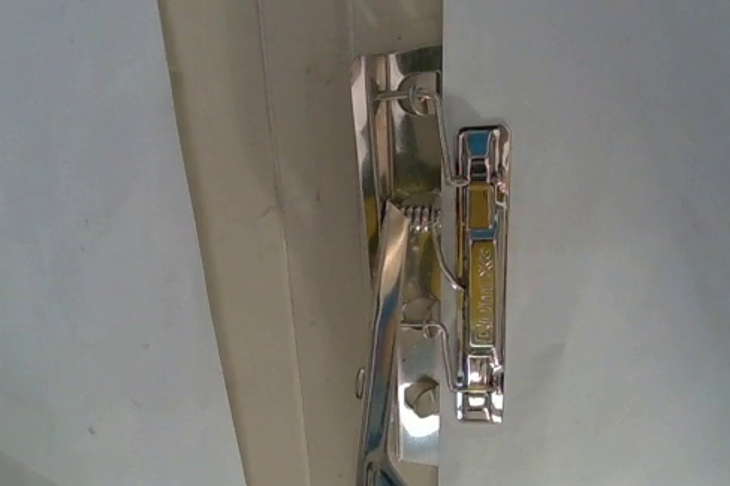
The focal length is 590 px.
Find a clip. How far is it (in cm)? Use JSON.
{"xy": [407, 168], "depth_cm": 13.0}
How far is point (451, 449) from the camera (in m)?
0.16
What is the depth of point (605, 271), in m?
0.13
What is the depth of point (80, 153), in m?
0.14
